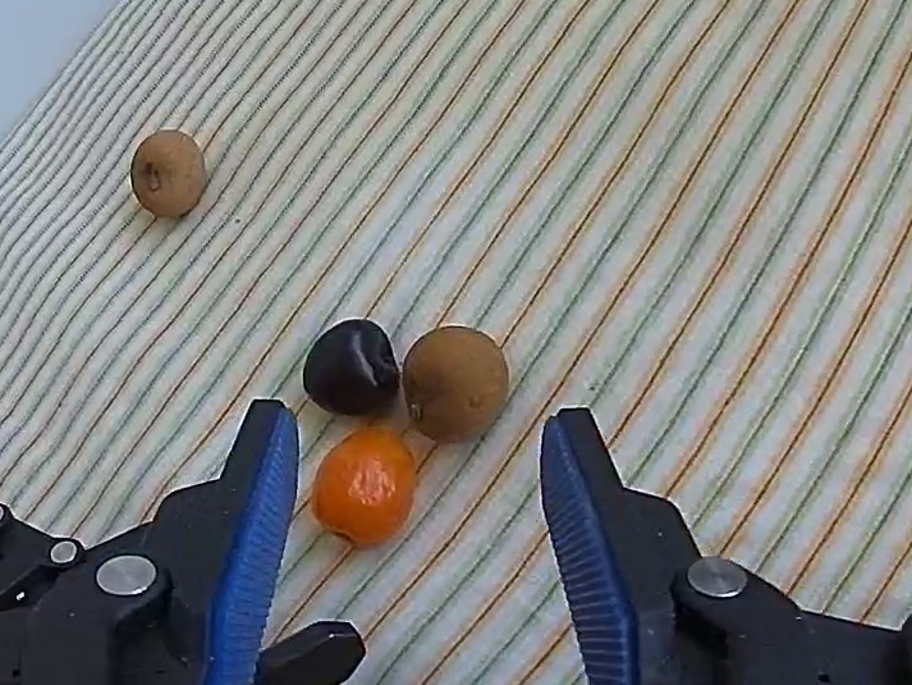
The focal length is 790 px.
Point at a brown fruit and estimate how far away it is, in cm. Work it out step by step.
Pixel: (458, 375)
Endpoints: (450, 327), (462, 439)
Size in the image = √((462 - 450)² + (439 - 327)²) = 113 px
Physical size ≈ 2.6 cm
Distance = focal length · physical size / size in the image = 790 · 2.6 / 113 = 18.2 cm
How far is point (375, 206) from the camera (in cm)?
21.9
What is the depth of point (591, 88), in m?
0.21
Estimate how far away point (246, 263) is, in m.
0.23
